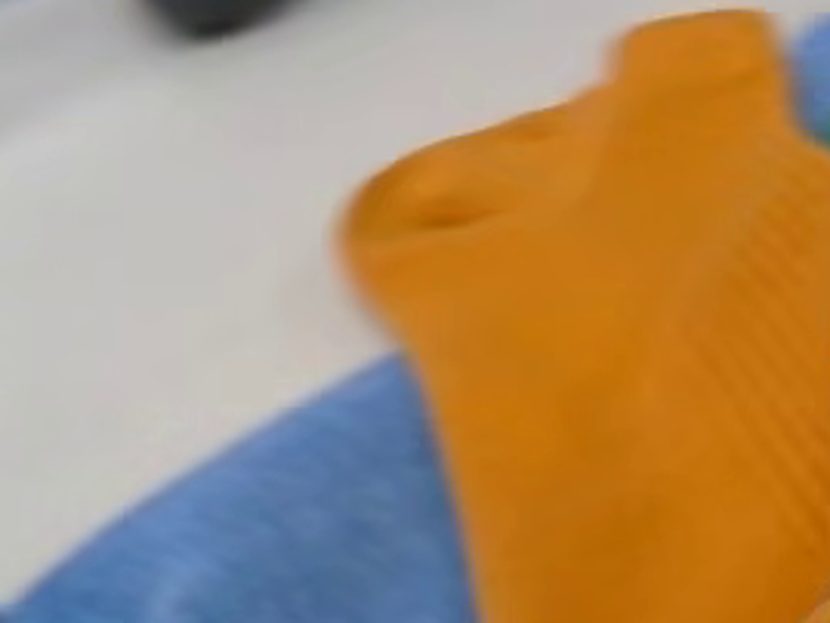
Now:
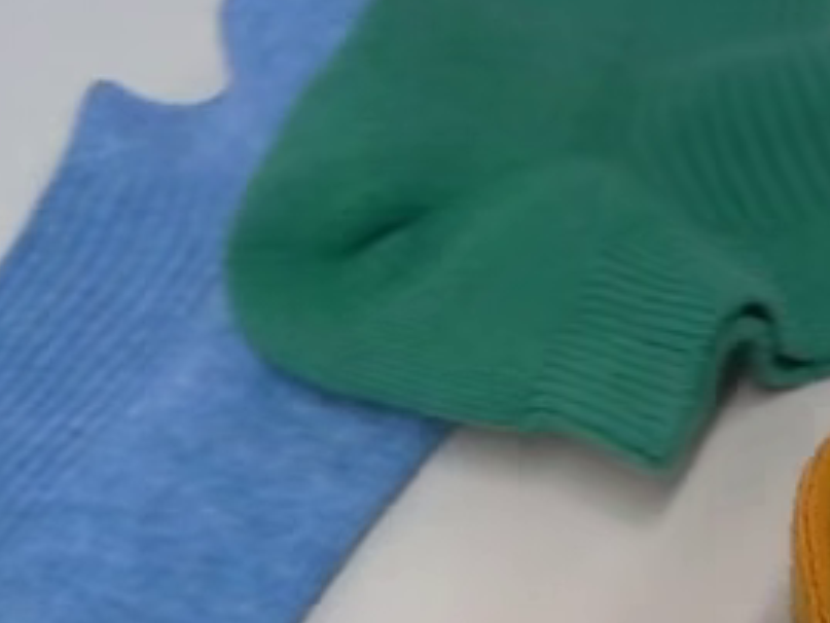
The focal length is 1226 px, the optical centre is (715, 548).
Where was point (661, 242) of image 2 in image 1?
out of view
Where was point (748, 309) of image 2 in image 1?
out of view
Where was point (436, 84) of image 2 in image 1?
out of view
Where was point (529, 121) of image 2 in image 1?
out of view
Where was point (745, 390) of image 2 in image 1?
out of view
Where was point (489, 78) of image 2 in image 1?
out of view
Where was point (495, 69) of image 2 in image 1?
out of view
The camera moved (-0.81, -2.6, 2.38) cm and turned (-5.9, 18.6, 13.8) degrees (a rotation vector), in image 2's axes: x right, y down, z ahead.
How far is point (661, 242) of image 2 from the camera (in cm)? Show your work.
Same point in image 1: out of view, so can't triangulate
Depth by eye ≈ 14.8 cm
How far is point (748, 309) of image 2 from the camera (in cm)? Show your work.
Same point in image 1: out of view, so can't triangulate
Depth by eye ≈ 14.0 cm
